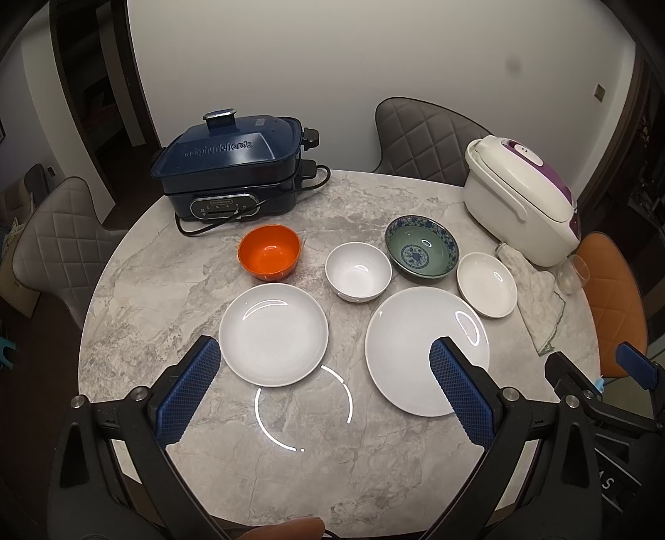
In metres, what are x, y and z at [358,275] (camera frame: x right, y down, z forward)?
(0.061, 0.012, 0.467)

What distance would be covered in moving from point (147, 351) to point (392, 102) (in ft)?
3.27

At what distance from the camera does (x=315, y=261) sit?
1.582 feet

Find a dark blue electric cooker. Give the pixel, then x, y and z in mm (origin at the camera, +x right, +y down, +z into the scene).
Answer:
(233, 165), at (-165, -184, 420)

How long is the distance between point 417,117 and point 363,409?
890mm

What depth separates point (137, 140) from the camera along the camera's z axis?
205.1 cm

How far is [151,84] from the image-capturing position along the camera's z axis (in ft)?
2.27

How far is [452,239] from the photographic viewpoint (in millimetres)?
460

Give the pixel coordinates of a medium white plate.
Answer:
[274,333]

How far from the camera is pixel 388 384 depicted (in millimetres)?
354

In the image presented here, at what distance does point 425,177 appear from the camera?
86.5cm

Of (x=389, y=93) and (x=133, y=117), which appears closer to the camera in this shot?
(x=389, y=93)

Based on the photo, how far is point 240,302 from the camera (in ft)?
1.36

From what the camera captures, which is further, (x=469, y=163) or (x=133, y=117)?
(x=133, y=117)

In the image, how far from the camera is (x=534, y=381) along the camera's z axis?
335mm

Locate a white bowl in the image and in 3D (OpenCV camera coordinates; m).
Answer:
(358, 270), at (0.060, 0.004, 0.468)

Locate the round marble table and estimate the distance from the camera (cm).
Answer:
[166, 290], 43.5 cm

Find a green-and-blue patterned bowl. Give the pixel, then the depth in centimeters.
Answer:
(422, 250), 49.3 centimeters

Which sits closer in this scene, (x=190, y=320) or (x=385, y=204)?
(x=190, y=320)

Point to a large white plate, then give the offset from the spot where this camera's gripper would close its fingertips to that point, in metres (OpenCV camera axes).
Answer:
(415,344), offset (0.147, 0.089, 0.261)

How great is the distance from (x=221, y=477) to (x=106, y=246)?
91.2 cm

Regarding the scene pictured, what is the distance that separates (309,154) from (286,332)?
2.678ft

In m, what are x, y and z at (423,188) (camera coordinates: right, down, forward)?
(0.258, -0.210, 0.626)
